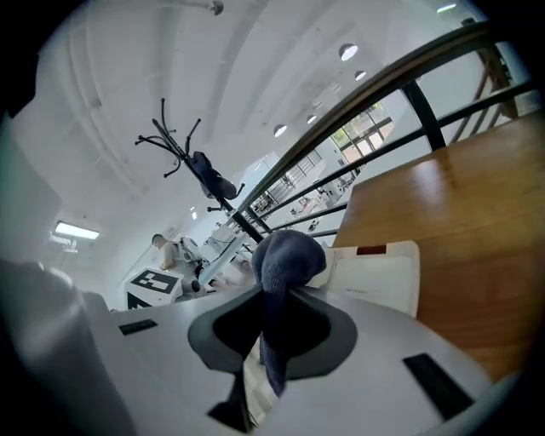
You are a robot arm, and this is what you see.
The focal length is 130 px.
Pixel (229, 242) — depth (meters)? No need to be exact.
approx. 1.7m

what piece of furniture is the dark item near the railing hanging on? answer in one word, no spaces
coatrack

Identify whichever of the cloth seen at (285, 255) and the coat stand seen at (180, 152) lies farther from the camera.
the coat stand

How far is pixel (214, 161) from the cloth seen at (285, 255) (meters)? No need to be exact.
approx. 5.4m

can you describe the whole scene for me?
it's a tilted wide-angle view of a bright indoor space with white walls and ceiling, with a gripper and some dark blue fabric in the foreground. a wooden surface and a dark railing are on the right, and a black coat rack stands further back. there's a person in the background on the left and windows in the distance.

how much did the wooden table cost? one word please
unknown

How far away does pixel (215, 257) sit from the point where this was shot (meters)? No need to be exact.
approx. 1.5m

